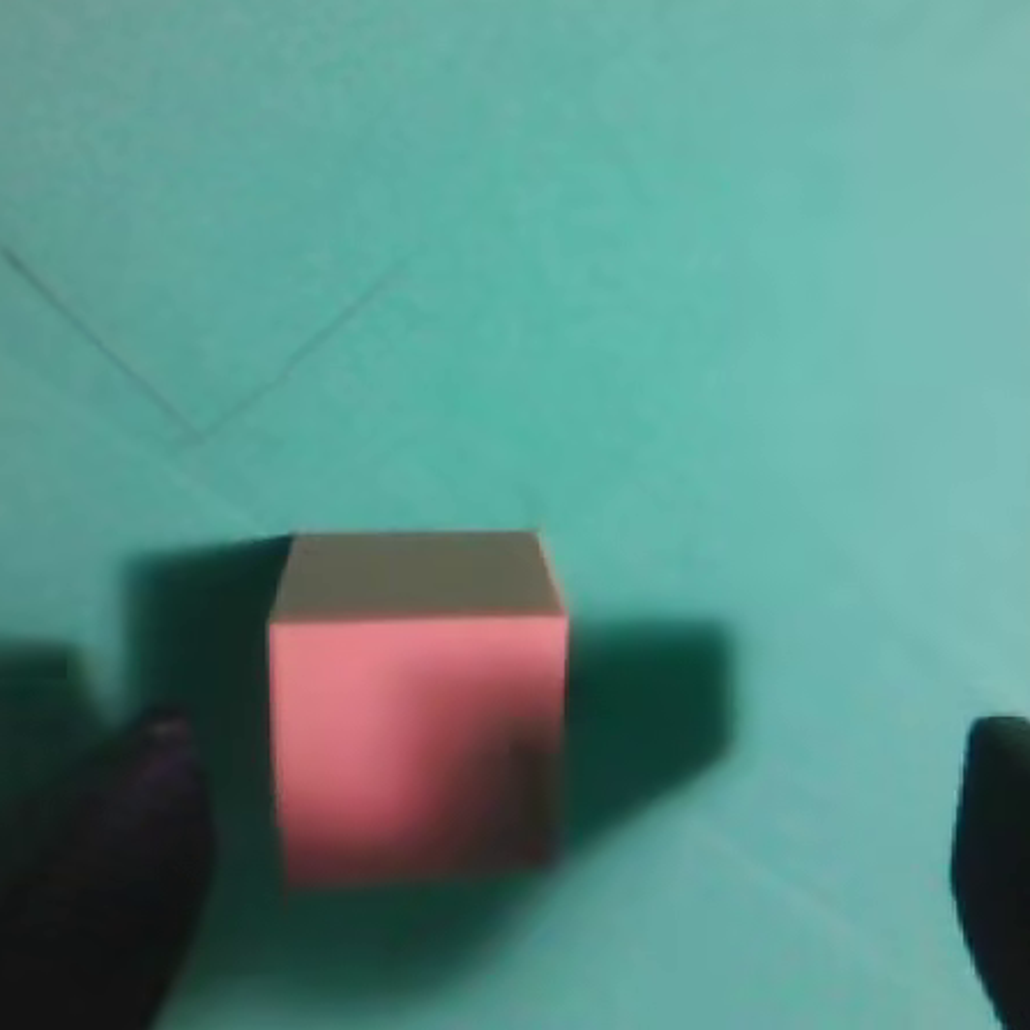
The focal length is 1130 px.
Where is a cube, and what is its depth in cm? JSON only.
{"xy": [415, 644], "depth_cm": 12.0}
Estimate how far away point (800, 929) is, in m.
0.17
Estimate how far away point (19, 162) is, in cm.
12.6
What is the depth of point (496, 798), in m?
0.12
